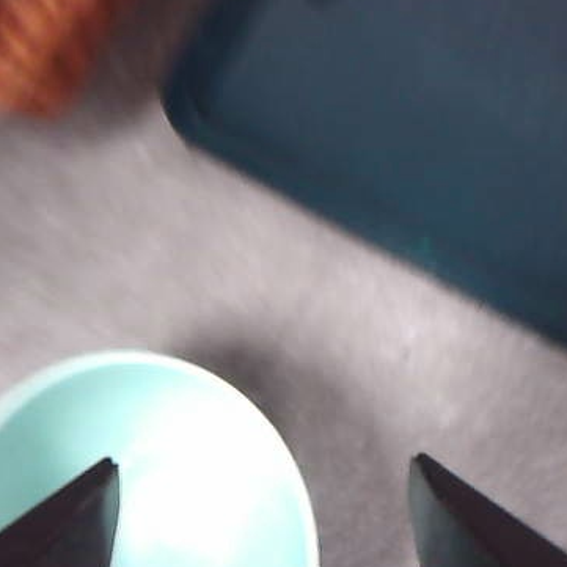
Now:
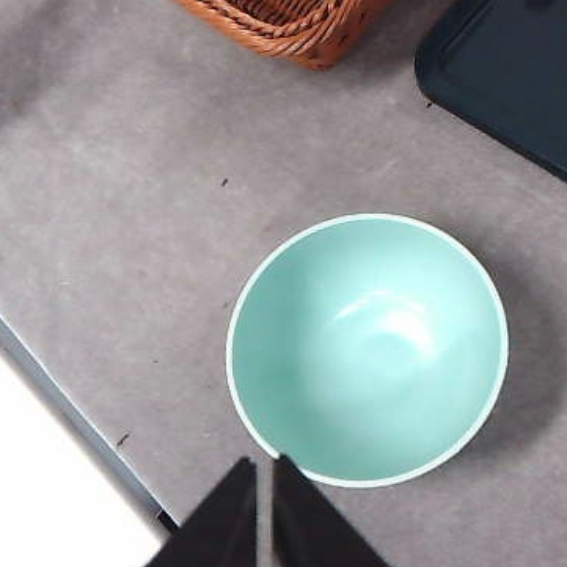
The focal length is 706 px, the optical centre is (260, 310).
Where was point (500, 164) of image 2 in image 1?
[289, 231]
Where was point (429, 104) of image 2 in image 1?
[192, 154]
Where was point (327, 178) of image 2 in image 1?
[75, 269]
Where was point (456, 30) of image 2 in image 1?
[211, 52]
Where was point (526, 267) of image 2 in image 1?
[339, 370]
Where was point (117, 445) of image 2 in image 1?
out of view
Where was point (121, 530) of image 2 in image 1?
out of view
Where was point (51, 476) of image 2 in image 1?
out of view
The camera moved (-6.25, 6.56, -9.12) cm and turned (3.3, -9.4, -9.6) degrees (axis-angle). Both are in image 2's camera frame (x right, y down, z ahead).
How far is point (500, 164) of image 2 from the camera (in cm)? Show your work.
Same point in image 1: (289, 231)
Lens distortion: small
Without the rotation = (289, 231) rotated by (-3.3, 9.4, 9.6) degrees = (416, 286)
Parallax in y = 286 - 164 = 122 px
Pixels from centre = 286 - 310 = -24 px
Depth = (focal length · move down - pixels from centre · move ahead) / parallax = (706 · 6.56 - (-24) · (-9.12)) / 122 = (4631.36 - 218.88) / 122 = 4412.48 / 122 = 36.2 cm
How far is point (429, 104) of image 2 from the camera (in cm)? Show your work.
Same point in image 1: (192, 154)
Lens distortion: small
Without the rotation = (192, 154) rotated by (-3.3, 9.4, 9.6) degrees = (331, 197)
Parallax in x = 331 - 429 = -98 px
Pixels from centre = 331 - 260 = 71 px
Depth = (focal length · move right - pixels from centre · move ahead) / parallax = (706 · (-6.25) - 71 · (-9.12)) / (-98) = (-4412.5 - (-647.52)) / (-98) = -3764.98 / (-98) = 38.4 cm
